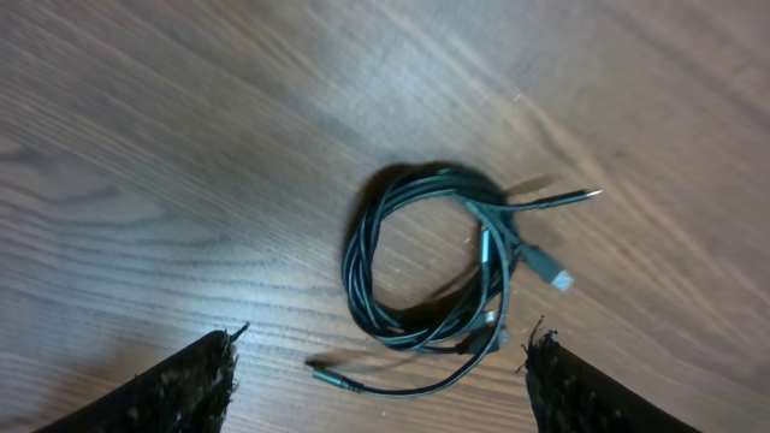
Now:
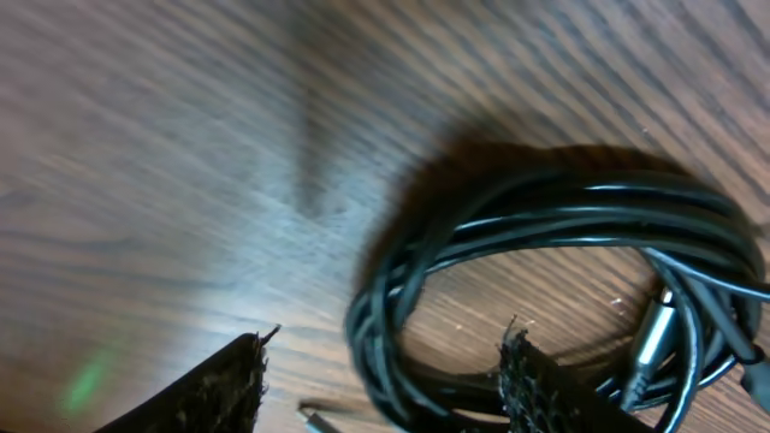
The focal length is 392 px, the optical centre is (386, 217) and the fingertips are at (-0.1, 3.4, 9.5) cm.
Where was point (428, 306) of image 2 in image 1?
[380, 257]
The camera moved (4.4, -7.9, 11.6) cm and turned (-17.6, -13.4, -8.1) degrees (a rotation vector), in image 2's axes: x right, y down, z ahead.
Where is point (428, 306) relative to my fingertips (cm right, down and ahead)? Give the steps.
In image 1: (380, 257)
Lens distortion: small
Corrected for the turn = (380, 257) rotated by (17.6, 13.4, 8.1) degrees = (477, 140)
Parallax in y = 140 - 306 = -166 px
Pixels from centre = 140 - 217 = -77 px
Depth = (focal length * move down - pixels from centre * move ahead) / parallax = (392 * (-7.9) - (-77) * 11.6) / (-166) = (-3096.8 - (-893.2)) / (-166) = -2203.6 / (-166) = 13.3 cm
Right of the camera = (x - centre x) * depth / focal length = (428 - 386) * 13.3 / 392 = 1.4 cm
Down from the camera = (y - centre y) * depth / focal length = (306 - 217) * 13.3 / 392 = 3.0 cm
Offset = (right, down, depth) - fingertips = (1.4, 3.0, 13.3) - (-0.1, 3.4, 9.5) = (1.5, -0.4, 3.8) cm
Would the fingertips close on that exact spot? no
